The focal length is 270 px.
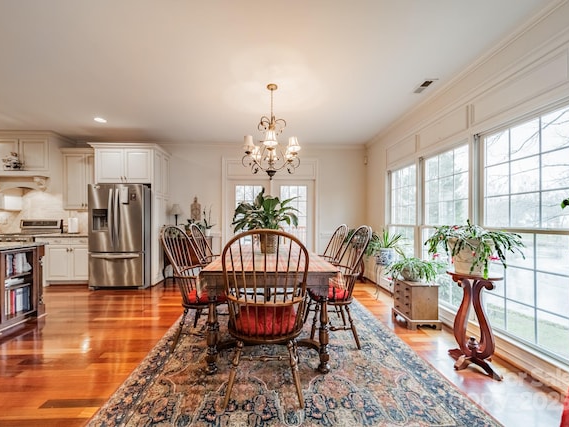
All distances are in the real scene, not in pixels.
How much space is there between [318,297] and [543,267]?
162cm

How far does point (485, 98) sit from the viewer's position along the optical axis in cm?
242

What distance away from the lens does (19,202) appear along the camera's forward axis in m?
4.66

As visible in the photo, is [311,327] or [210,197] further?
[210,197]

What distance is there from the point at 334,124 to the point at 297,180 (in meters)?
1.43

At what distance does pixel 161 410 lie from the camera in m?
1.54

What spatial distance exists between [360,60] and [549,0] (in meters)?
1.22

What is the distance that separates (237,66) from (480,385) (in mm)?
3134

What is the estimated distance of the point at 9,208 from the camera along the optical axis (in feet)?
14.9

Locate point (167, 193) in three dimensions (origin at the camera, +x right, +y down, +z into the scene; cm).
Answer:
(-221, -38, 503)

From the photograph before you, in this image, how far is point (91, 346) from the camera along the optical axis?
2.32 meters

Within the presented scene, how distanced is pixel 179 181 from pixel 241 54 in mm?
3332

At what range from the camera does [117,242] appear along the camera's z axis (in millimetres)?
4252

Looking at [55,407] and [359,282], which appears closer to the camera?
[55,407]

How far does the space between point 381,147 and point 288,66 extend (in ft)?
8.93

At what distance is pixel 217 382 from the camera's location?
5.93ft

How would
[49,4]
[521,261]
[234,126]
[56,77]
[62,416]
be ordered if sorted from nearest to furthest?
[62,416], [49,4], [521,261], [56,77], [234,126]

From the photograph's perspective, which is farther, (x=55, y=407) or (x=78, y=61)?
(x=78, y=61)

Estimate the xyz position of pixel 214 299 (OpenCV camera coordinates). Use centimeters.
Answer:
(-49, 60, 187)

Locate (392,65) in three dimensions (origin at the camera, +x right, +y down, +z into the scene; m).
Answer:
(1.00, -1.38, 2.56)

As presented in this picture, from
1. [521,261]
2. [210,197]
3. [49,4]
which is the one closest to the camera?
[49,4]

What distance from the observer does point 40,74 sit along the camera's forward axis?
8.62 feet

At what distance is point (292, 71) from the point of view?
2.60 metres
